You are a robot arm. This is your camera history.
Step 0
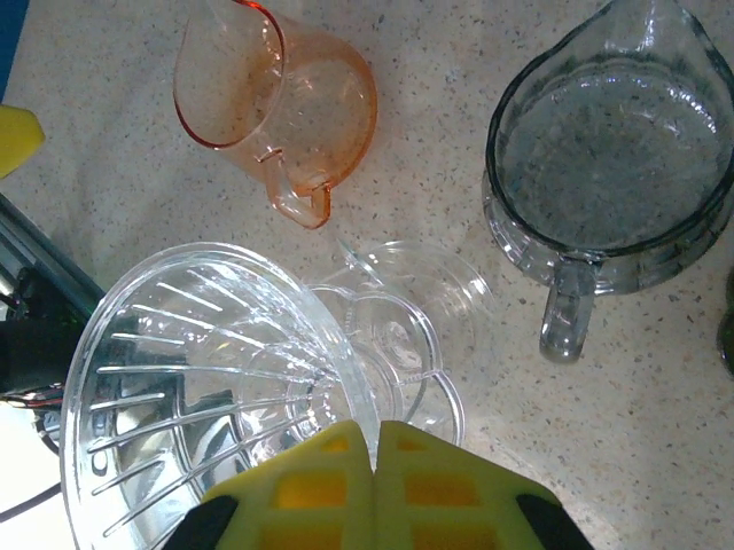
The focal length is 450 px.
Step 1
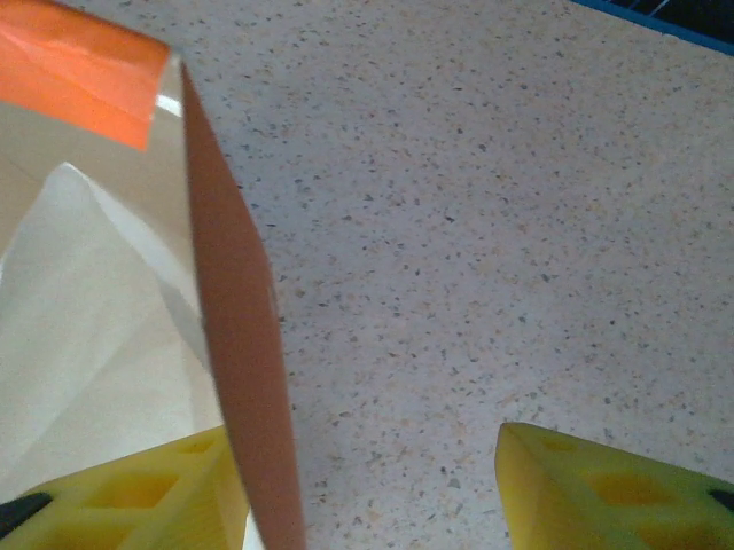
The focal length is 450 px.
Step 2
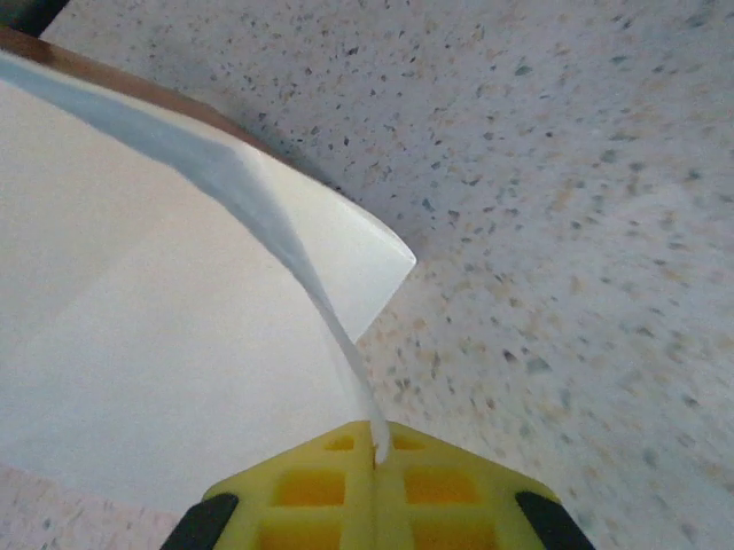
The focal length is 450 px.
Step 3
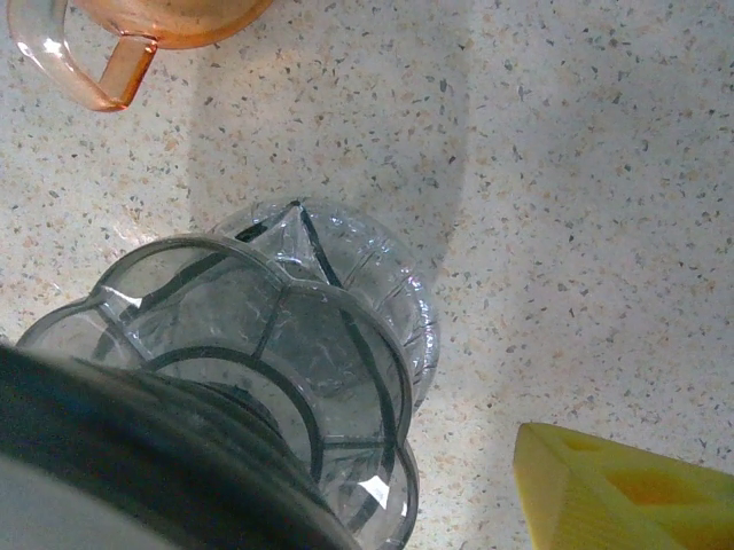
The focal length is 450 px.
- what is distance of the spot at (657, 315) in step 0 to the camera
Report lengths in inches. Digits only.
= 8.7
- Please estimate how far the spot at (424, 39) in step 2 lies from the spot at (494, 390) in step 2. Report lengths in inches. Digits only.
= 4.3
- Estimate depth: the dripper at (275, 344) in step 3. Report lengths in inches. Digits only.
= 3.8
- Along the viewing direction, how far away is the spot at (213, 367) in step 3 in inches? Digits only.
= 3.8
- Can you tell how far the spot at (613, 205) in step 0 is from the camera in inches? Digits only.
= 9.0
